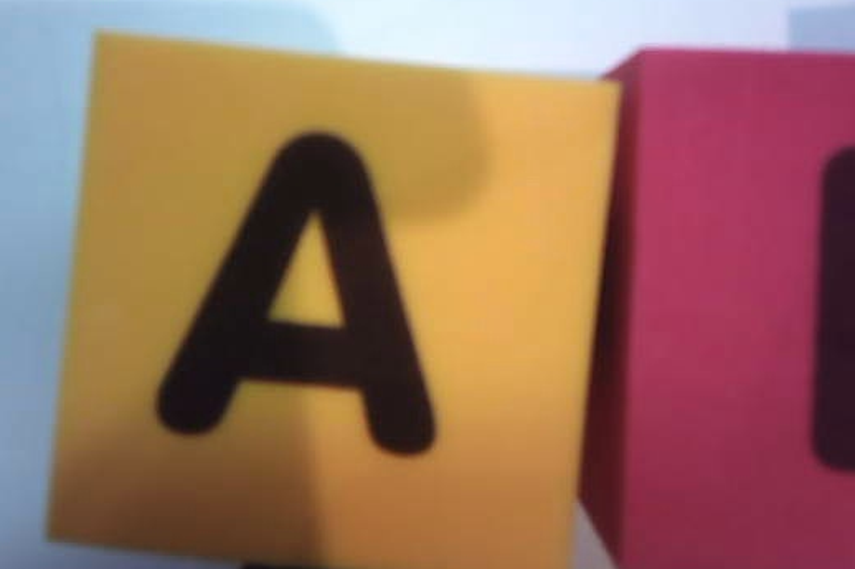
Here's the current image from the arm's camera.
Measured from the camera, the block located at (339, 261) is 7.0 cm away.
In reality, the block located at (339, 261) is 4.9 cm wide.
